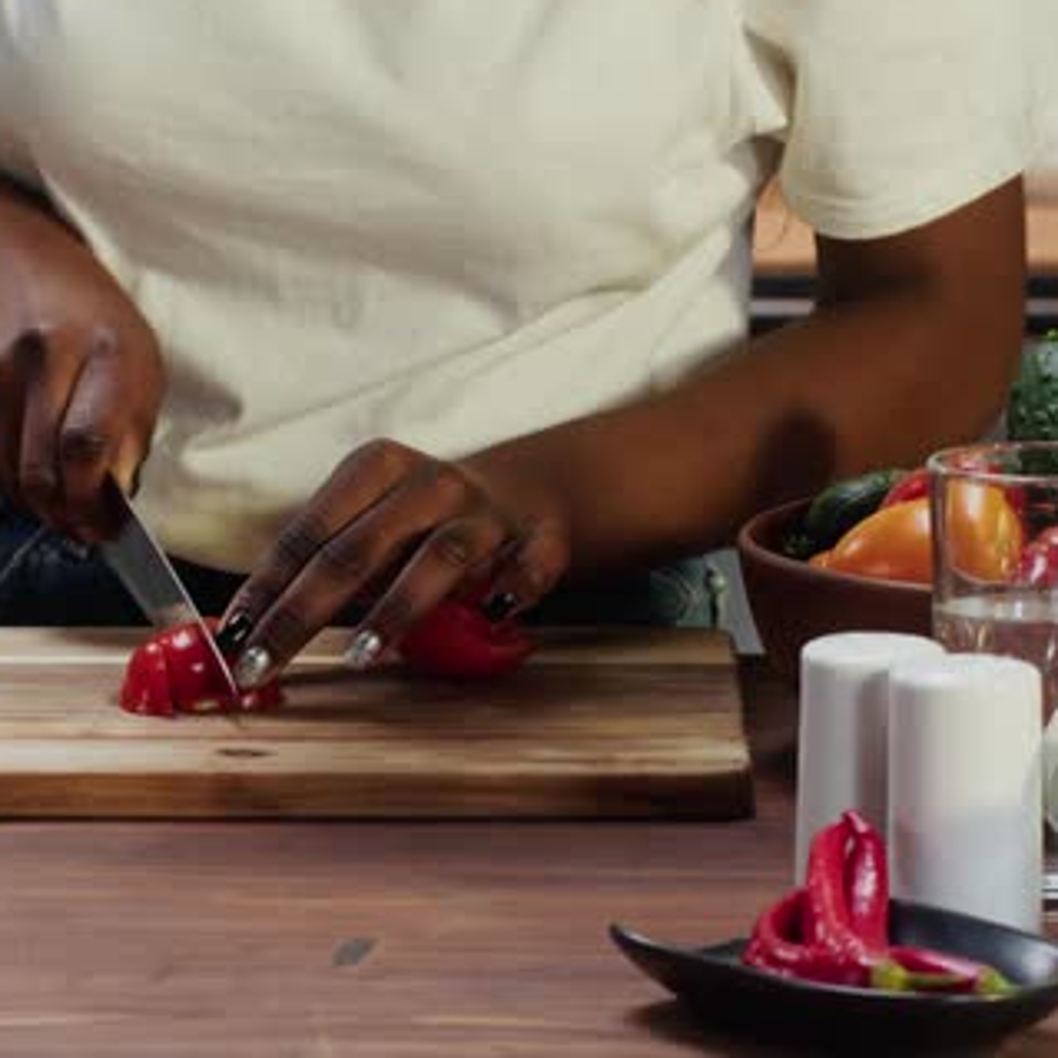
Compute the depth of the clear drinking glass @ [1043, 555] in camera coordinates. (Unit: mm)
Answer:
The depth is 1956 mm.
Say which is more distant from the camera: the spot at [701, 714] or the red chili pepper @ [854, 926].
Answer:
Looks like the spot at [701, 714].
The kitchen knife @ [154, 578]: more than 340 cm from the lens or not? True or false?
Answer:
false
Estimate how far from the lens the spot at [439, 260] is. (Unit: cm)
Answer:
About 228.1 cm from the camera.
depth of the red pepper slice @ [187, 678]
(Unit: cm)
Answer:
The camera is 212.5 cm from the red pepper slice @ [187, 678].
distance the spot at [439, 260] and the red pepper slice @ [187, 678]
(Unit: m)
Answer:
I get 0.259 m.
